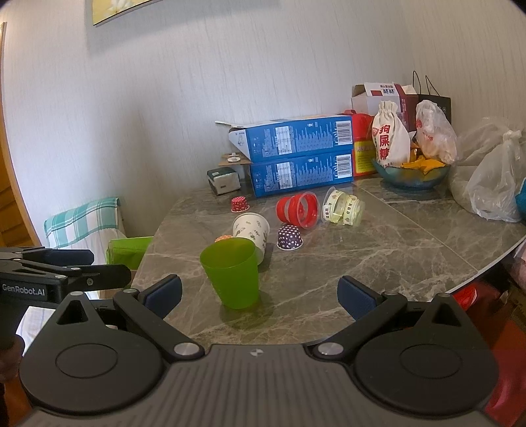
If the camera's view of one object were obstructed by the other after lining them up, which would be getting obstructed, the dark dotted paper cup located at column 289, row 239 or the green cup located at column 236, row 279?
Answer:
the dark dotted paper cup
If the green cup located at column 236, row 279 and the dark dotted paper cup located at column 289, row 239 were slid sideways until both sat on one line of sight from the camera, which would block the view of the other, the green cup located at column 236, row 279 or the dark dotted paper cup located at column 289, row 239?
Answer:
the green cup
